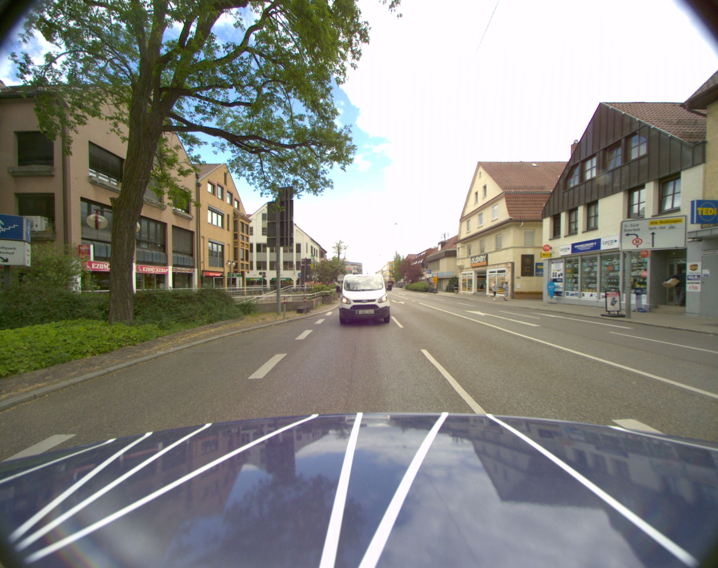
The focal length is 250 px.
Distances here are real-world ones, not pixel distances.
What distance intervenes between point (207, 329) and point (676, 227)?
17.5 meters

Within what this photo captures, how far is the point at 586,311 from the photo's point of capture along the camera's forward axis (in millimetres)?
14059

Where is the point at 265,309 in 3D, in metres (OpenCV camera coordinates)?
(-4.97, 1.20, 13.18)

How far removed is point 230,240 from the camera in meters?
29.4

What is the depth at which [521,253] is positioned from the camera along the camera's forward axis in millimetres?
22699

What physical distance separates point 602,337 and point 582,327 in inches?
78.8

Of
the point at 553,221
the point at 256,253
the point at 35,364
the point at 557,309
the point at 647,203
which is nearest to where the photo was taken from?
the point at 35,364

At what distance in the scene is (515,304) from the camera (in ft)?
61.8

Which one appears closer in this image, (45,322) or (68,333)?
(68,333)

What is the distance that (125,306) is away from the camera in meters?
6.89

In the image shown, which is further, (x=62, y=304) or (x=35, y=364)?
(x=62, y=304)

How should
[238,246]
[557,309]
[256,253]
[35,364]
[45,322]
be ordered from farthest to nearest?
[256,253] > [238,246] > [557,309] > [45,322] > [35,364]

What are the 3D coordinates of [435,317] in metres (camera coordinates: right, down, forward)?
(3.55, 1.44, 11.98)

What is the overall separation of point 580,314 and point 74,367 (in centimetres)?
1814

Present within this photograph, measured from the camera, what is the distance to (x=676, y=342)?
6.90 meters

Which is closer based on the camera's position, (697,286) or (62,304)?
(62,304)

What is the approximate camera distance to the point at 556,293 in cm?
1788

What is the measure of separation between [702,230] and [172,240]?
102 feet

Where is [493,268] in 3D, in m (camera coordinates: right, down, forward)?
(13.86, -1.89, 26.21)

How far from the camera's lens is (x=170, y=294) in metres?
10.1

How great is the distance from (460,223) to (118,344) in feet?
117

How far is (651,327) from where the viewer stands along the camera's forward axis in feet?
30.4

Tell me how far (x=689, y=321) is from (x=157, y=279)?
109 ft
